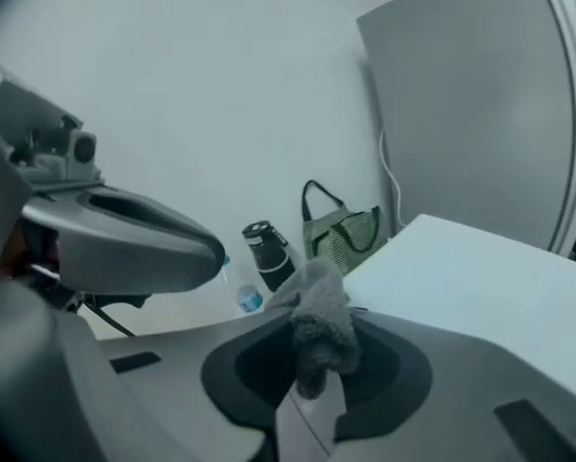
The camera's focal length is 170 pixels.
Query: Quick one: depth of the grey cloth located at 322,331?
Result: Roughly 0.080 meters
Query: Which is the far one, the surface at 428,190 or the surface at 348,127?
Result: The surface at 348,127
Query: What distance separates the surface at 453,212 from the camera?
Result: Roughly 0.350 meters
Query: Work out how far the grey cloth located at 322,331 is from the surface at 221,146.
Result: Roughly 0.436 meters
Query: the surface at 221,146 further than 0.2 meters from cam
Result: Yes
